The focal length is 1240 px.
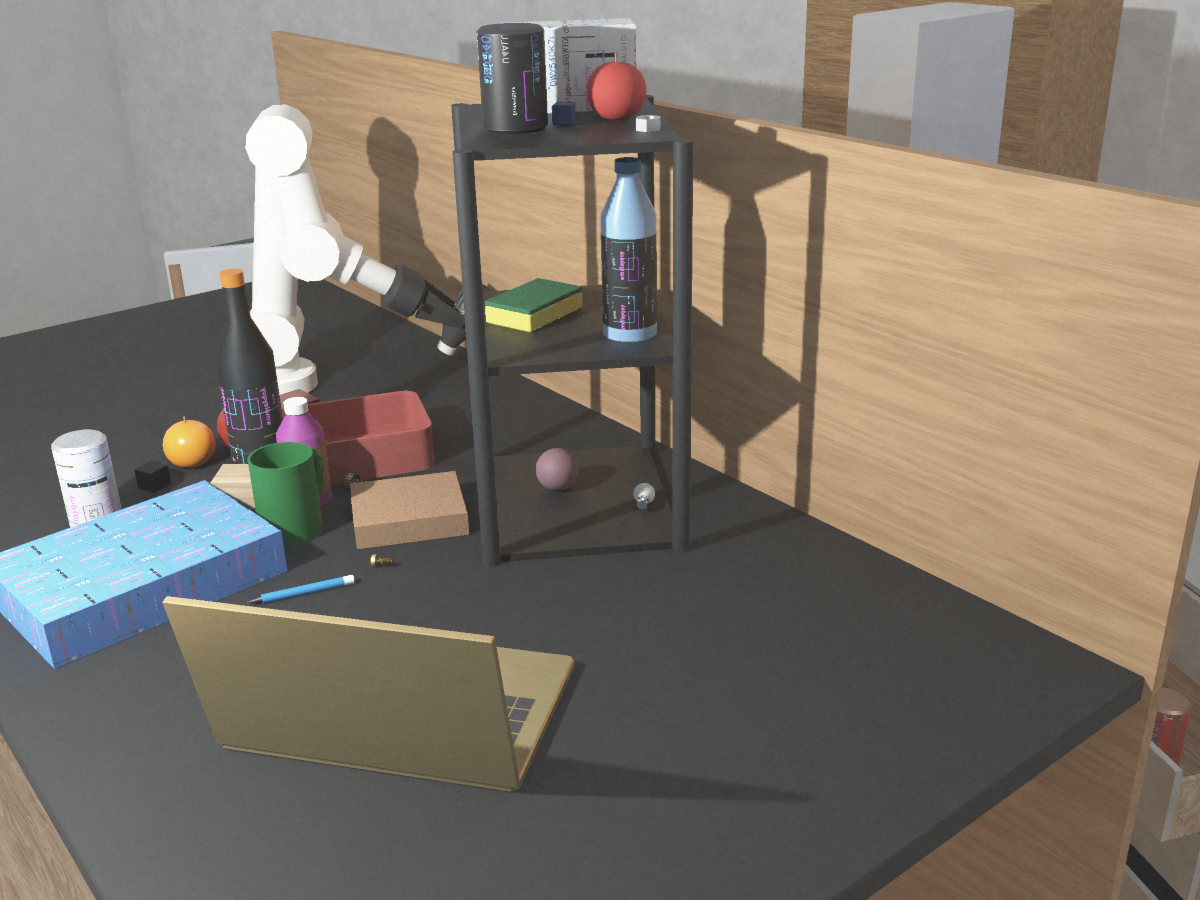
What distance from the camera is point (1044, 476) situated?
130.4 cm

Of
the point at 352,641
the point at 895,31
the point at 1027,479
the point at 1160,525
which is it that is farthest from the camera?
the point at 895,31

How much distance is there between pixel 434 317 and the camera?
78.14 inches

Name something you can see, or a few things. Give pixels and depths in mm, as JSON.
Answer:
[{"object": "box", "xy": [134, 570], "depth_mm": 1408}]

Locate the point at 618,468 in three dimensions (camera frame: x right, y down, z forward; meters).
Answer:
(0.026, 0.026, 1.721)

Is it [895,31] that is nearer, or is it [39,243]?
[895,31]

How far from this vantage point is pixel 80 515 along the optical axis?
159.4 cm

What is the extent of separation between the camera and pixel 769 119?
350.8 cm

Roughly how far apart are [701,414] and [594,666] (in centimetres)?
51.5

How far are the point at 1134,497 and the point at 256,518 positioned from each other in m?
0.989

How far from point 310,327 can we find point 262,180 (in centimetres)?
47.4

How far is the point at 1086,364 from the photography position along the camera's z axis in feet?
4.025

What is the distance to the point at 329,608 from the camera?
4.703ft

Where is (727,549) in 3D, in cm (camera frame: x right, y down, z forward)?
(15.7, 12.3, 153.4)

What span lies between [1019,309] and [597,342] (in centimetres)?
47.8

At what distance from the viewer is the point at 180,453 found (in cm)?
174.3

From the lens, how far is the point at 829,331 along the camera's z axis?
148.8 centimetres

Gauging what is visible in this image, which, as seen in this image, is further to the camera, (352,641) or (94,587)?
(94,587)
